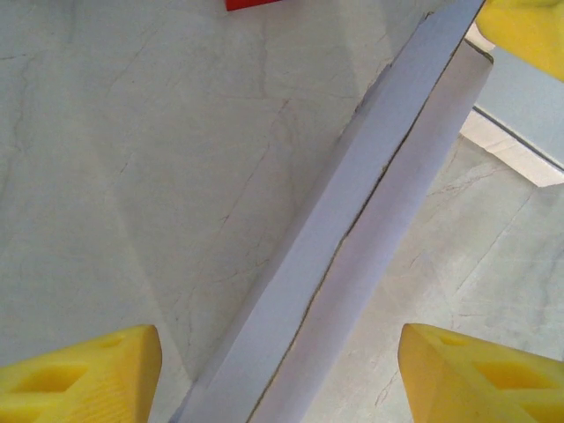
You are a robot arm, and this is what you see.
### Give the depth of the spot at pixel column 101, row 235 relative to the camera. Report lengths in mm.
235 millimeters

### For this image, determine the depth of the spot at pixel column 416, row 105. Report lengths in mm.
114 millimeters

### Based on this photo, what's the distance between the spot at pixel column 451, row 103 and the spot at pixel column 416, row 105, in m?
0.017 meters

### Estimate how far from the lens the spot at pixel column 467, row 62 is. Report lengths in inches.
4.8 inches

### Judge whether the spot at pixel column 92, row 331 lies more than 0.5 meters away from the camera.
no

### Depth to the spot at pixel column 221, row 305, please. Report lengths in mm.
235 millimeters

